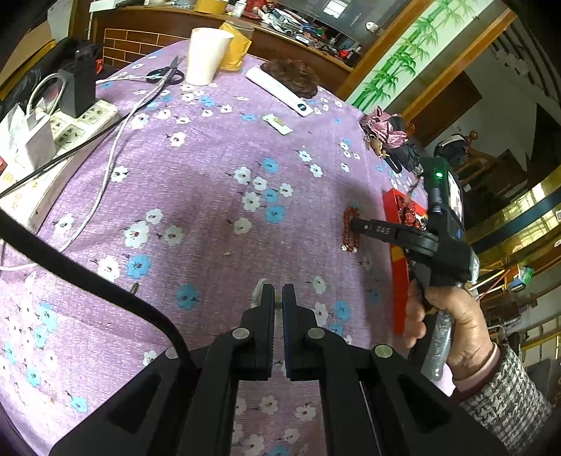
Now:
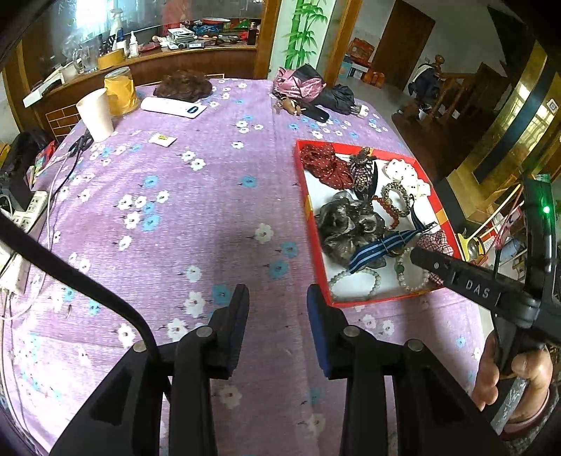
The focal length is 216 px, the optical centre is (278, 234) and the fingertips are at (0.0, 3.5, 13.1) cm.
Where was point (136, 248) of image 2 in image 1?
[258, 238]
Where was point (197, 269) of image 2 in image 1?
[322, 281]
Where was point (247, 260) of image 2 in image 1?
[357, 282]
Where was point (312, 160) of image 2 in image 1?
[406, 213]
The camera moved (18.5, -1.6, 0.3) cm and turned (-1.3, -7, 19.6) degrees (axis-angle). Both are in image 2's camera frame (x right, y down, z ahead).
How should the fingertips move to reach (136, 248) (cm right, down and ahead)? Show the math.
Match in image 1: (258, 238)
Lens distortion: too large to triangulate
Depth ≈ 22.6 cm
Right of the camera ≈ -17.8 cm
Down from the camera ≈ 1.7 cm
Offset = (right, down, depth) - fingertips = (-17.8, 1.7, 22.6) - (0.0, 3.5, 13.1) = (-17.8, -1.8, 9.5) cm
Would the fingertips close on that exact spot? no
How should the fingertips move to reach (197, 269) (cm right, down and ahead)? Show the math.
Match in image 1: (322, 281)
Lens distortion: small
Corrected for the turn = (322, 281) rotated by (1.3, 7, -19.6) degrees = (363, 255)
Disparity in x = 363 - 197 = 166 px
Pixels from centre = 363 - 278 = 85 px
Depth = (focal length · move right - pixels from centre · move ahead) / disparity = (216 · 18.5 - 85 · 0.3) / 166 = (3996 - 25.5) / 166 = 3970.5 / 166 = 23.9 cm
Right of the camera ≈ -9.6 cm
Down from the camera ≈ 4.1 cm
Offset = (right, down, depth) - fingertips = (-9.6, 4.1, 23.9) - (0.0, 3.5, 13.1) = (-9.6, 0.6, 10.8) cm
Would the fingertips close on that exact spot? no
